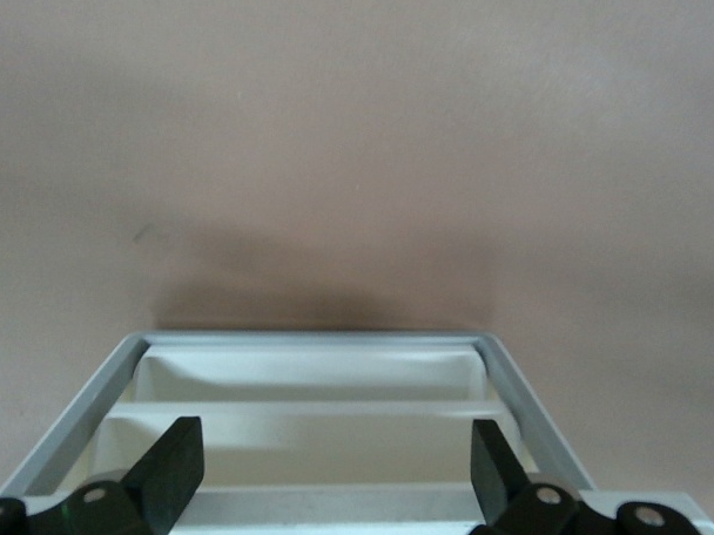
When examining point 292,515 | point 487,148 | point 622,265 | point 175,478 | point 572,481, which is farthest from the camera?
point 622,265

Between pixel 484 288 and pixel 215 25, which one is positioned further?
pixel 484 288

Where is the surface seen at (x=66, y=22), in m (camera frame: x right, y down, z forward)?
(-0.175, -0.147, 0.277)

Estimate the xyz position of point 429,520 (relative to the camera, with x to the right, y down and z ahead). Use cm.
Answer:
(2.7, 9.3, 16.5)

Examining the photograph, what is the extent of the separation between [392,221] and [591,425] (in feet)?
0.88

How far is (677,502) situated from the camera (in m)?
0.15

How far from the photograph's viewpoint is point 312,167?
312 mm

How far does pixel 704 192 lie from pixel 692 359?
0.15 meters

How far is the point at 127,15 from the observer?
0.905 feet

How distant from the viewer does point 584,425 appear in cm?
40.2

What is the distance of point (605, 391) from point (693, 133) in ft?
0.71

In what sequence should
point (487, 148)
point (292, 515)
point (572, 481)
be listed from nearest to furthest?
point (292, 515)
point (572, 481)
point (487, 148)

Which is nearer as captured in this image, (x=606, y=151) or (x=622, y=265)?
(x=606, y=151)

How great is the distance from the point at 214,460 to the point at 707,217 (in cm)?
38.8

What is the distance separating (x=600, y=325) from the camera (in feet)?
1.19

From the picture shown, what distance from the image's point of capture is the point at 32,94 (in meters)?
0.29

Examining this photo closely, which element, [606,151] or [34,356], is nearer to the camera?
[606,151]

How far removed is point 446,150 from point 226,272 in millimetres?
182

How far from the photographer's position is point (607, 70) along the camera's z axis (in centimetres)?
29.1

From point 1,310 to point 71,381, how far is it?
0.07 meters

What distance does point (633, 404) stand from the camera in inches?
15.55

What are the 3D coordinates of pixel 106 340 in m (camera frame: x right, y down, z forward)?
(-0.198, 0.058, 0.360)

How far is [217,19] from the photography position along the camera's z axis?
0.28 m
